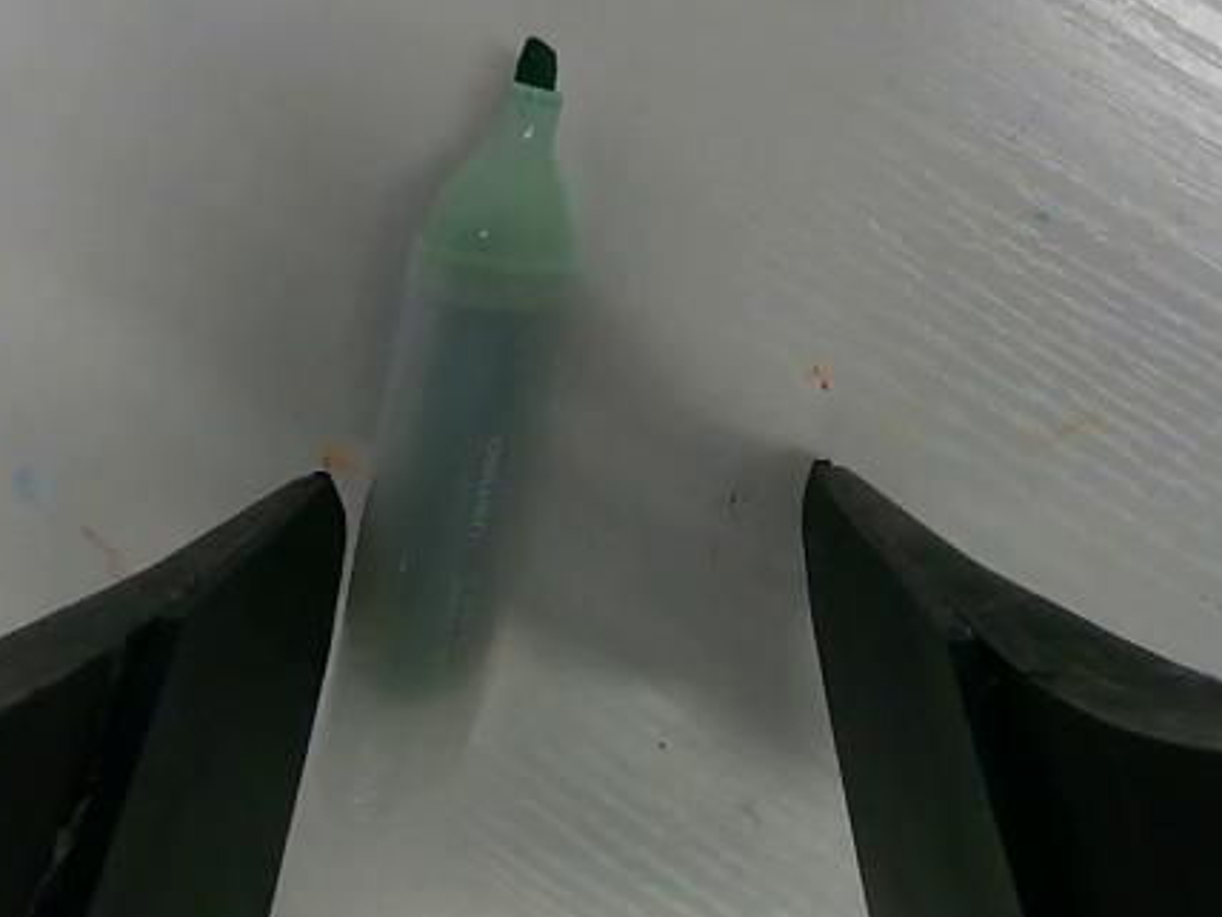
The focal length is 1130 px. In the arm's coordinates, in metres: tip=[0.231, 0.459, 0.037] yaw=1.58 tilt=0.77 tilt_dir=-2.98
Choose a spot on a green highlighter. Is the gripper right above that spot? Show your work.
Green highlighter: pixel (463, 444)
Where the gripper would land: (578, 487)
Error right in the picture ≈ -0.014 m
Error up in the picture ≈ 0.006 m
Picture right, in the arm's axes = (cos(yaw), sin(yaw)) = (cos(1.58), sin(1.58)) = (-0.009, 1.000)
Picture up, in the arm's axes = (-sin(yaw), cos(yaw)) = (-1.000, -0.009)
Move = error right × picture right + error up × picture up = -0.014 × (-0.009, 1.000) + 0.006 × (-1.000, -0.009) = (-0.006, -0.014) m
Goal = tip + move = (0.231, 0.459) + (-0.006, -0.014) = (0.225, 0.445) m
Distance to move = √((-0.006)² + (-0.014)²) = 0.015 m
Lined up (within 0.02 m)? 0.015 < 0.02, so yes
